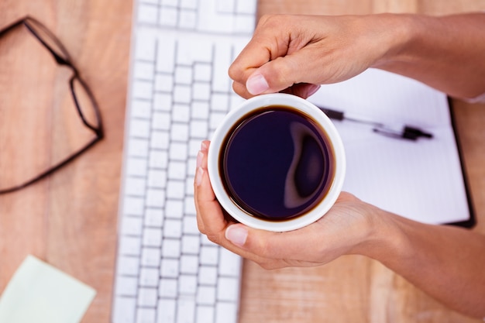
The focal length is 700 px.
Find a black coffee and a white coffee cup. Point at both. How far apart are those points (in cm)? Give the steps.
Black coffee: pixel (276, 163), depth ≈ 48.2 cm
White coffee cup: pixel (229, 130), depth ≈ 45.8 cm
Difference across the image ≈ 3.9 cm
Depth difference = 48.2 − 45.8 = 2.4 cm
Distance = √(difference across the image² + depth difference²) = √(3.9² + 2.4²) = 4.6 cm
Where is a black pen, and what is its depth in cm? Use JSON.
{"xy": [380, 126], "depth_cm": 58.3}
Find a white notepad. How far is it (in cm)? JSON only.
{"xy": [397, 159], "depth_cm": 58.6}
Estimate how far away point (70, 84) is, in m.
0.578
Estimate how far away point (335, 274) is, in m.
0.579
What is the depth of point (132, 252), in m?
0.550
